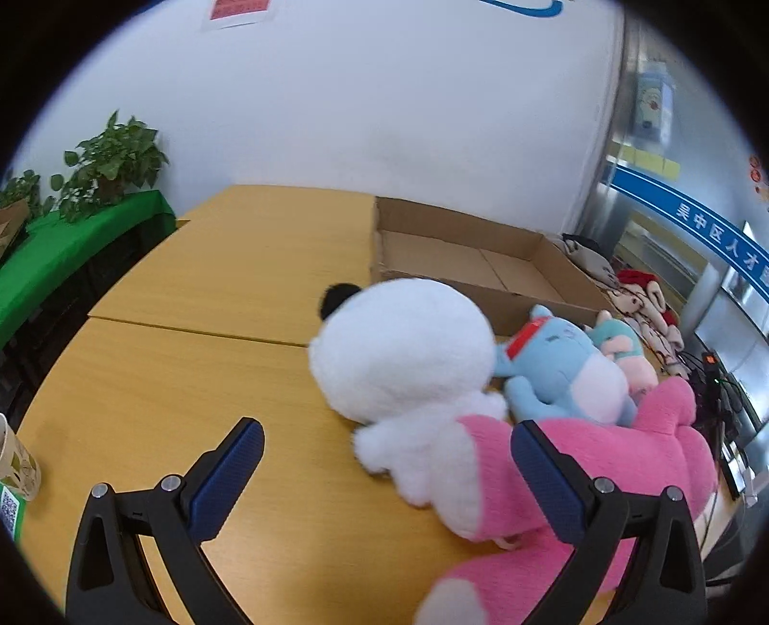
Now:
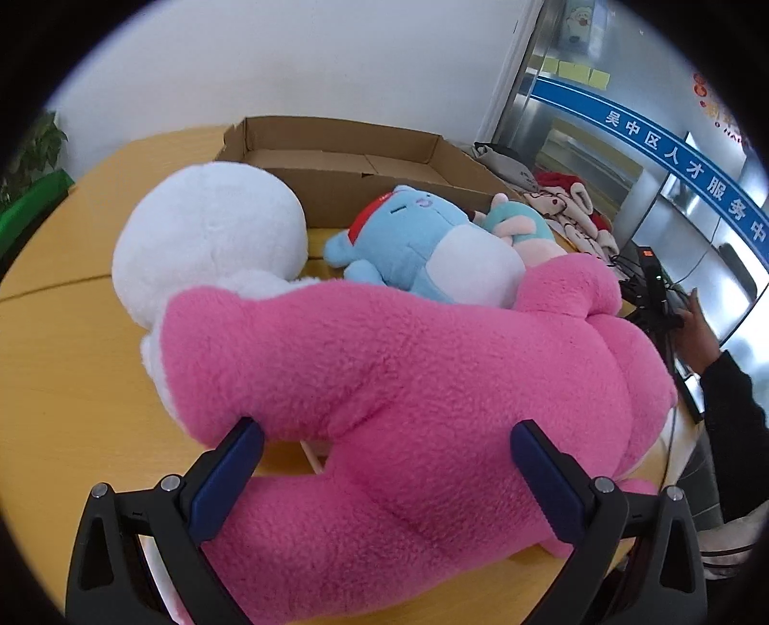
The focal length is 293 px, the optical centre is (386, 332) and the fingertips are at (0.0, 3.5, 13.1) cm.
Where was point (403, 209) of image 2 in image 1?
[557, 340]
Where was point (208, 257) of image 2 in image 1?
[453, 382]
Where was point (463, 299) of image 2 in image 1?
[592, 415]
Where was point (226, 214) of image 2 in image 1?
[462, 345]
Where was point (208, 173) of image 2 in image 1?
[438, 300]
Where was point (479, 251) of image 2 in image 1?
[606, 378]
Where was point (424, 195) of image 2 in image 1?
[565, 324]
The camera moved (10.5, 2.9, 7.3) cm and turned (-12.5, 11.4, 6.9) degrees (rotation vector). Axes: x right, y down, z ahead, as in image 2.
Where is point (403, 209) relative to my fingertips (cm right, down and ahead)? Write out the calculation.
Same point in image 1: (557, 340)
Lens distortion: too large to triangulate
Estimated depth ≈ 23.0 cm
Right of the camera ≈ 1.5 cm
Down from the camera ≈ -10.3 cm
Offset = (right, down, depth) - fingertips = (1.5, -10.3, 23.0) - (0.0, 3.5, 13.1) = (1.5, -13.8, 9.9) cm
Between the fingers? no
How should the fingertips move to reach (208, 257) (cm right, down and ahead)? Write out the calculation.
Same point in image 1: (453, 382)
Lens distortion: too large to triangulate
Estimated depth ≈ 14.7 cm
Right of the camera ≈ -10.6 cm
Down from the camera ≈ -4.4 cm
Offset = (right, down, depth) - fingertips = (-10.6, -4.4, 14.7) - (0.0, 3.5, 13.1) = (-10.6, -7.9, 1.6) cm
Between the fingers? no
